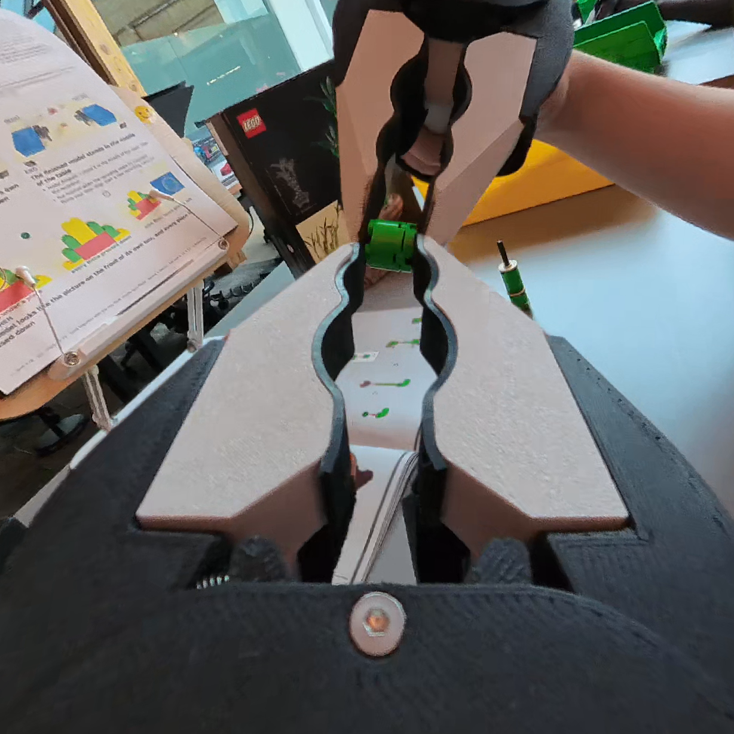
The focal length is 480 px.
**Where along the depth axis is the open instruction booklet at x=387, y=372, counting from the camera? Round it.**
About 46 cm from the camera.

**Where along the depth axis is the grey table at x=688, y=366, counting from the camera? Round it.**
About 32 cm from the camera.

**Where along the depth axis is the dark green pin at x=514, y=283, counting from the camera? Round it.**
About 42 cm from the camera.

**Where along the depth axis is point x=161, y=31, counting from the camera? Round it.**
About 446 cm from the camera.

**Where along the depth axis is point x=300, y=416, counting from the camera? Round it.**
About 8 cm from the camera.

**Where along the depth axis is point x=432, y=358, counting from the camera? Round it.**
About 11 cm from the camera.

